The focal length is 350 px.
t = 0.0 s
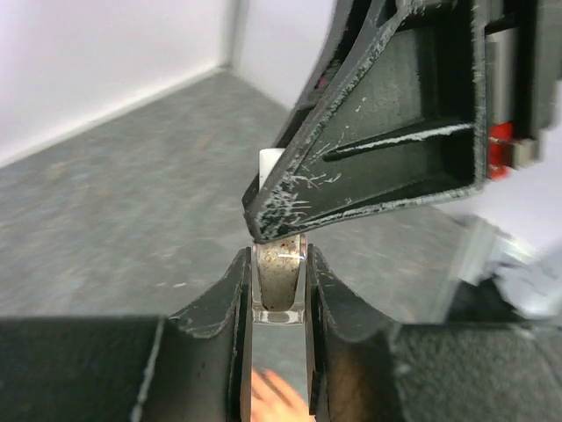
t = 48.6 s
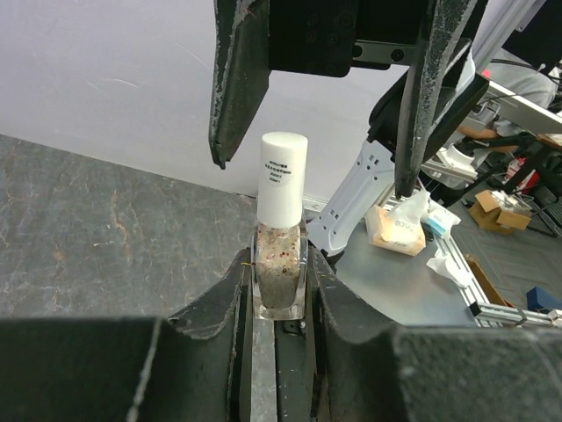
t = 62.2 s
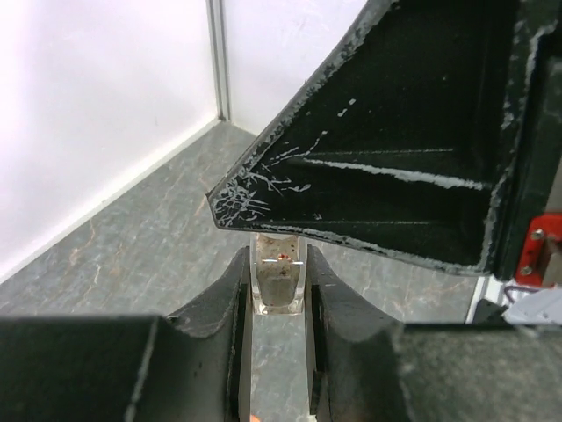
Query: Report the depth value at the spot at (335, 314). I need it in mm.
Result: Roughly 85 mm.
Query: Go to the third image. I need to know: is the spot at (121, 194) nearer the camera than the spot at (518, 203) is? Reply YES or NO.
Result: NO.
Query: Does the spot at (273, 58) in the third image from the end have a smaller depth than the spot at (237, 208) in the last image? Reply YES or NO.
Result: NO.
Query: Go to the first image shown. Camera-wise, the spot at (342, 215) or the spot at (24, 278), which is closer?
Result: The spot at (342, 215).
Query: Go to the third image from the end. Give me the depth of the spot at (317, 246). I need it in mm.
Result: Roughly 619 mm.
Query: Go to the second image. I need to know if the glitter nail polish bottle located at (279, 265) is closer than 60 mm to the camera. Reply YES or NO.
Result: NO.
